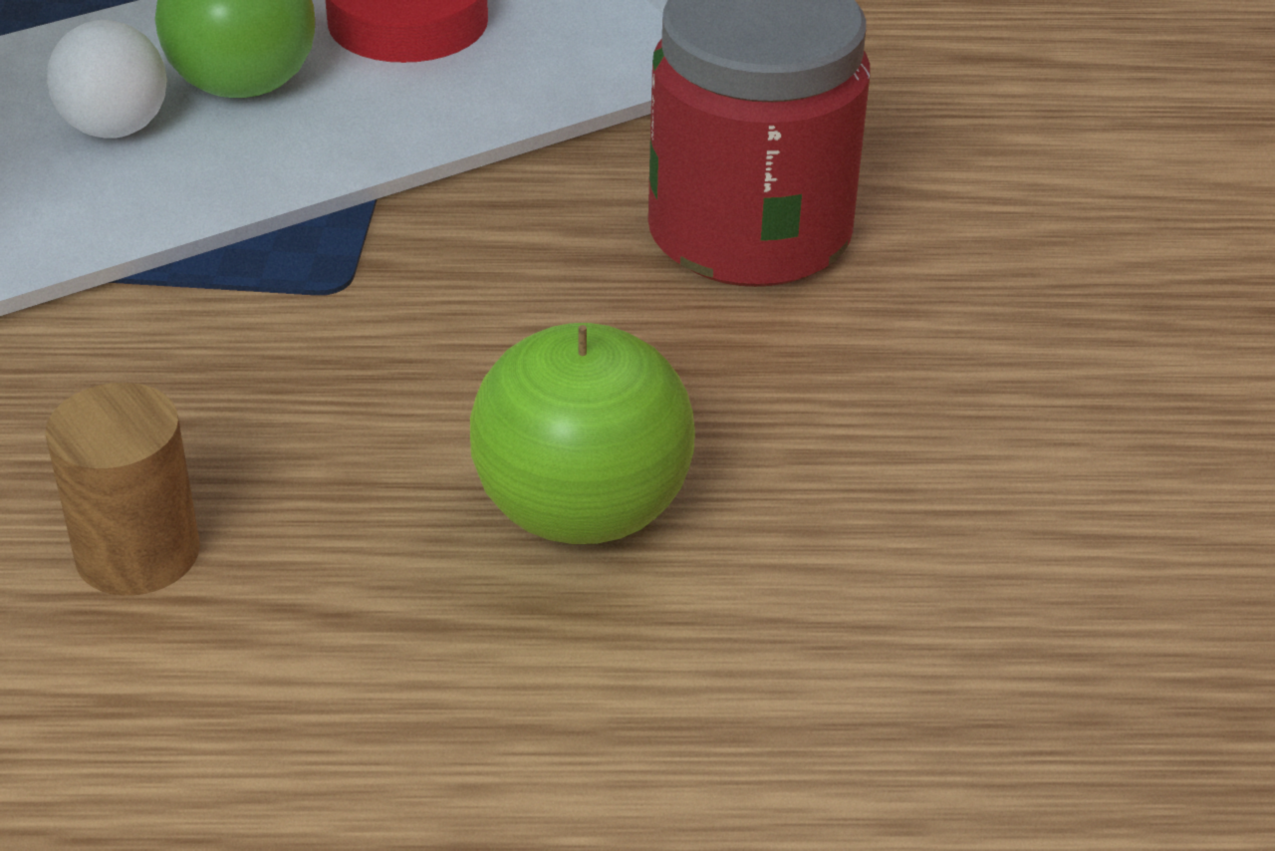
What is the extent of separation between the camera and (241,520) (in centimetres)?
66.3

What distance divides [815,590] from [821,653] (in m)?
0.027

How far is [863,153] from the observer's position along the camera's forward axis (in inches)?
32.68

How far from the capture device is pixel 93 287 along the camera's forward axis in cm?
75.4

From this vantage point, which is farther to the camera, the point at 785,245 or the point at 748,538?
the point at 785,245

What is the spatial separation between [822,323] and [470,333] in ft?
0.421

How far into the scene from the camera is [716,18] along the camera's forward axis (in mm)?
720

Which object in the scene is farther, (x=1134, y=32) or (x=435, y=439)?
(x=1134, y=32)

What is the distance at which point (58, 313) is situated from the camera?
742 millimetres

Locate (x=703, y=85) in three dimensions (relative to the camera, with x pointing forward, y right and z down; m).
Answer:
(0.709, 0.023, -0.118)

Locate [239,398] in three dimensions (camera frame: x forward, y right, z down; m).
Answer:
(0.709, -0.138, -0.010)

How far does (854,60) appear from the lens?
714mm

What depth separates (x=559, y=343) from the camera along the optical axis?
63.2 centimetres

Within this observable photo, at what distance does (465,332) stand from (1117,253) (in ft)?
0.827

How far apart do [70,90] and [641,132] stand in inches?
8.93

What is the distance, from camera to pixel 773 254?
2.445 ft

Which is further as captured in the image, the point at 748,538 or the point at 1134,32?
the point at 1134,32
